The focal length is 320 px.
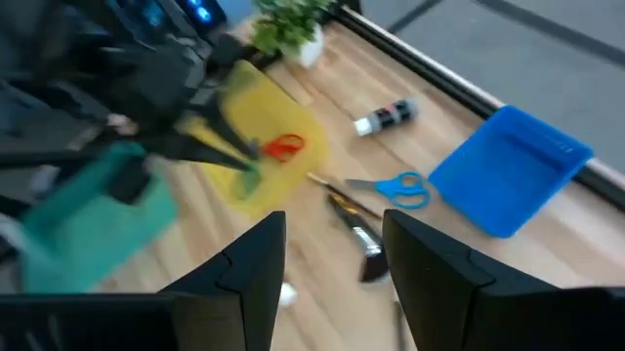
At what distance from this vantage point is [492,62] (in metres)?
1.481

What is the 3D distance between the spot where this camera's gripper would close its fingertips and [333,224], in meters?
0.369

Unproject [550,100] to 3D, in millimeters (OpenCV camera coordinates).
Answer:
(1003, -304, 1317)

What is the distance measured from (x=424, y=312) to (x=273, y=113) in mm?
555

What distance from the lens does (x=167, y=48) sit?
0.241m

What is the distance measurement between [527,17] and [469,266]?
1.962 meters

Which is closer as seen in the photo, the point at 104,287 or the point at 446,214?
the point at 446,214

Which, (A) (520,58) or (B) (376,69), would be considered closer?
(B) (376,69)

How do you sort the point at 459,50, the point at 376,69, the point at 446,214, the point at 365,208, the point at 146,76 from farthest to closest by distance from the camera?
the point at 459,50 → the point at 376,69 → the point at 365,208 → the point at 446,214 → the point at 146,76

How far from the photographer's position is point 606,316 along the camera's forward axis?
3.8cm

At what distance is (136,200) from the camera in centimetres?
26.7

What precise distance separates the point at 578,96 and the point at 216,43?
156.5 cm

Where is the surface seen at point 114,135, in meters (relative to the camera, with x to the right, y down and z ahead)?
(-0.432, -0.085, 0.696)

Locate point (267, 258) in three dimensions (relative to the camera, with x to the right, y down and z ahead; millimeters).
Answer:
(-10, 20, 75)

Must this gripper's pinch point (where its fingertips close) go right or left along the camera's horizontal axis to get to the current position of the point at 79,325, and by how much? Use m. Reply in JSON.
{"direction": "left", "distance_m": 0.037}

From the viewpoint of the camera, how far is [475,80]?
57.60 inches

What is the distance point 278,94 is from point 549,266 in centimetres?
46.5

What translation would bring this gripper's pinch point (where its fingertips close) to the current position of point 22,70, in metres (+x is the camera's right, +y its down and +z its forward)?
(-0.190, -0.083, 0.087)

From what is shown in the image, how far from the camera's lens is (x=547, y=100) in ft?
4.335

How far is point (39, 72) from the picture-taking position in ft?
0.666

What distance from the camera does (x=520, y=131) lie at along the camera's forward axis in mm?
425

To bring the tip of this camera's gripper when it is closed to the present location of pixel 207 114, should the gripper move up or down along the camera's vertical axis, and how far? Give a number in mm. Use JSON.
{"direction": "up", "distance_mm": 74}

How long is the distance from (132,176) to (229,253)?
0.231 metres

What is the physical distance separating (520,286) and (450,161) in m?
0.381

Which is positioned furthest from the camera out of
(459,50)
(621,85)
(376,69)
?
(459,50)

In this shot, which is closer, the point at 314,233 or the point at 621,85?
the point at 314,233

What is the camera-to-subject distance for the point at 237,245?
7.8 cm
